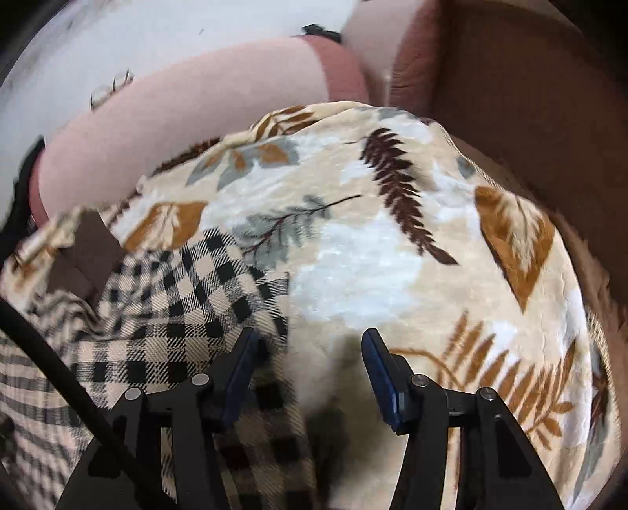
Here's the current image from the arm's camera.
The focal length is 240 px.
For this image, is the spot at pixel (202, 382) less than 4 centimetres away from the camera?
=> No
Please tell me the depth of the spot at pixel (234, 68) as seen from the camera.
=> Approx. 29.3 centimetres
the depth at the spot at pixel (226, 117)?
=> Approx. 32.6 centimetres
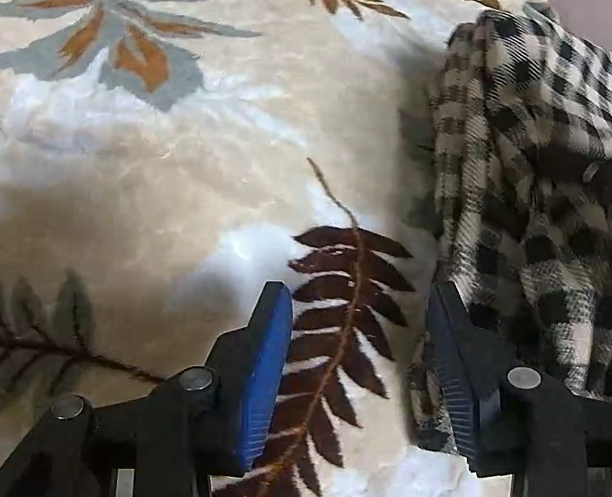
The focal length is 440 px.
For this image, is the spot at pixel (422, 95) less than 20 centimetres away from the camera?
=> No
Please tell me the depth of the spot at pixel (411, 133) as seen from the camera.
=> Approx. 26.3 centimetres
the depth at the spot at pixel (177, 217)?
=> Approx. 16.8 centimetres
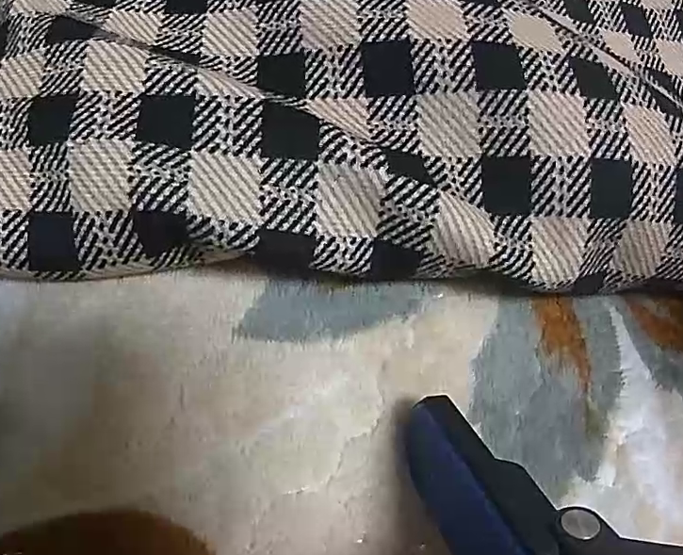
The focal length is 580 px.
For this image, is the spot at pixel (634, 444) less than 20 centimetres away from the camera?
=> Yes
Please tell me the depth of the spot at pixel (300, 399) as seen from the camera.
=> Approx. 11.9 centimetres
the depth at the spot at pixel (495, 509)?
=> Approx. 8.4 centimetres
